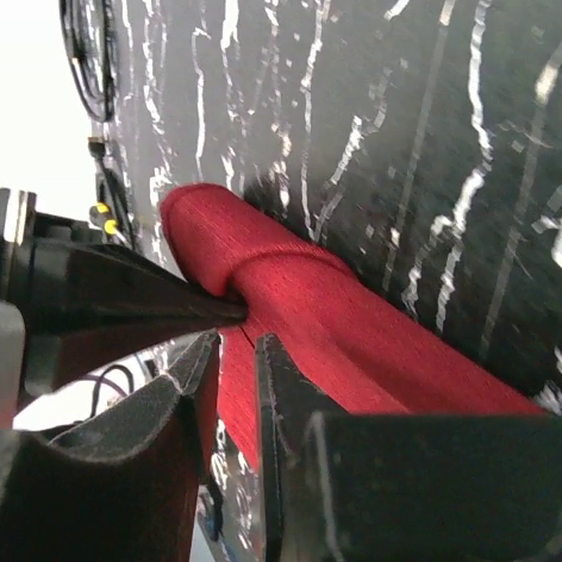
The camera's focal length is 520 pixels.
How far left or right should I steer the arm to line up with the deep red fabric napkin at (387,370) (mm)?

For the deep red fabric napkin at (387,370): 43 millimetres right.

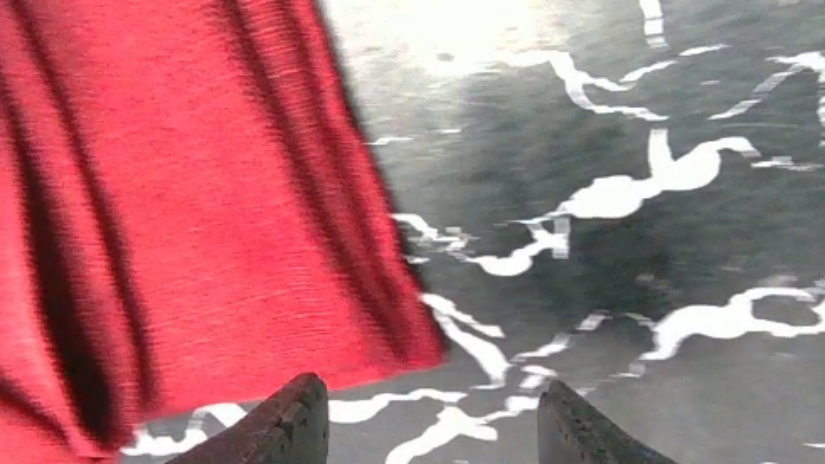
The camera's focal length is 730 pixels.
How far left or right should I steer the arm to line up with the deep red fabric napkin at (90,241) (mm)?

For the deep red fabric napkin at (90,241): 81 millimetres left.

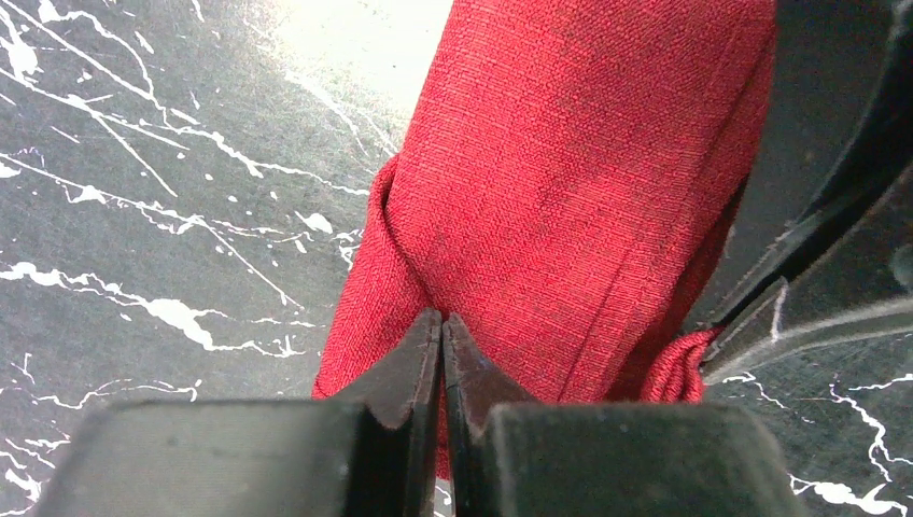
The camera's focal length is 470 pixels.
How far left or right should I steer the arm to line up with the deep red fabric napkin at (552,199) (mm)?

For the deep red fabric napkin at (552,199): 34 millimetres right.

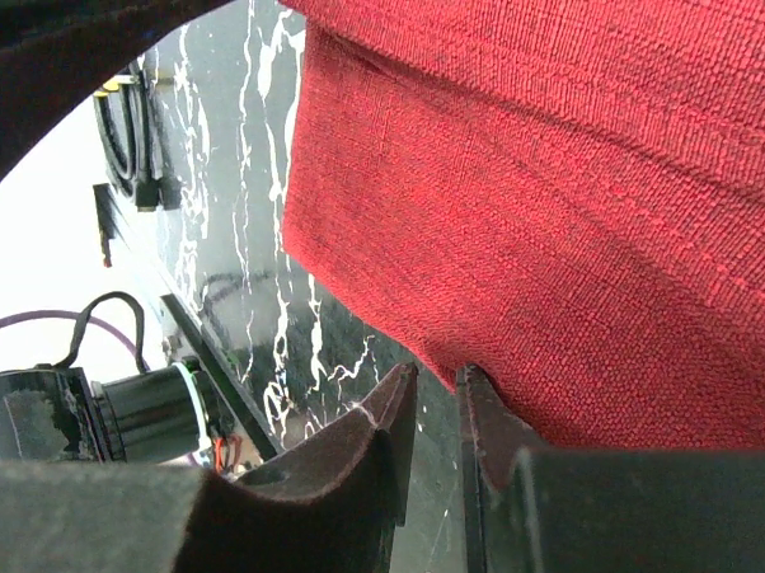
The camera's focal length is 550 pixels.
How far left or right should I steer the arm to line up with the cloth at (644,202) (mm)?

For the cloth at (644,202): 41 millimetres right.

